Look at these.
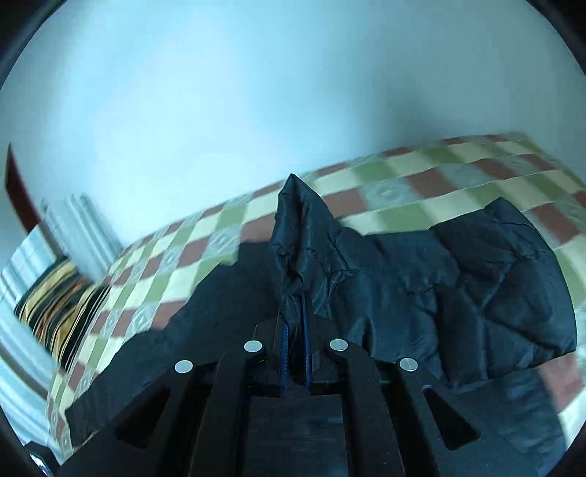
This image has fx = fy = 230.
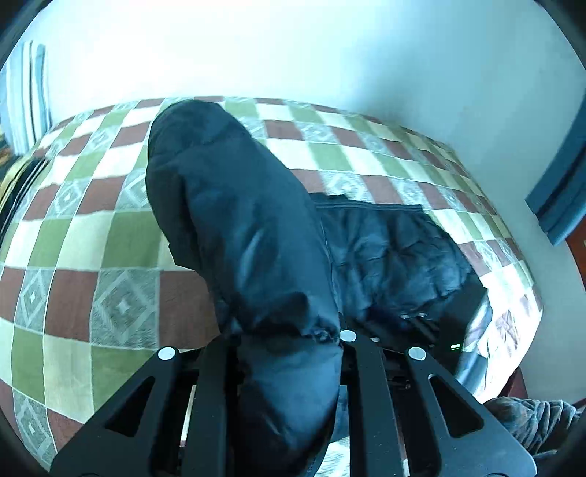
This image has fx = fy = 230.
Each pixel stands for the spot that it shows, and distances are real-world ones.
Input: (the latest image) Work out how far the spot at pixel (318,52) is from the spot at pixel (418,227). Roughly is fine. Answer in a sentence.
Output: The vector from the spot at pixel (318,52) to the spot at pixel (418,227) has a length of 0.65 m.
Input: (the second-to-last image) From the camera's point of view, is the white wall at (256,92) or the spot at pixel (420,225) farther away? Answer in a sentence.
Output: Of the spot at pixel (420,225) and the white wall at (256,92), the more distant from the viewpoint is the white wall at (256,92).
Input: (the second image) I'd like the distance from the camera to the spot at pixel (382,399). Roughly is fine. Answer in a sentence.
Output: The distance between the lens and the spot at pixel (382,399) is 0.05 m.
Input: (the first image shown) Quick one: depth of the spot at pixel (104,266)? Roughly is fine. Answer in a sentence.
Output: The spot at pixel (104,266) has a depth from the camera of 0.84 m.
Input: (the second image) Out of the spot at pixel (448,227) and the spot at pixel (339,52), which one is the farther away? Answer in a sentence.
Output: Comparing how far the spot at pixel (448,227) and the spot at pixel (339,52) are from the camera, the farther is the spot at pixel (339,52).
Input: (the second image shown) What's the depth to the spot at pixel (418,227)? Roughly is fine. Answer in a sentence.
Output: The spot at pixel (418,227) sits 0.34 m from the camera.
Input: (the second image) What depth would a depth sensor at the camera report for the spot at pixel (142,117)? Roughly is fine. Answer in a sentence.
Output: The distance from the camera to the spot at pixel (142,117) comes out to 0.46 m.
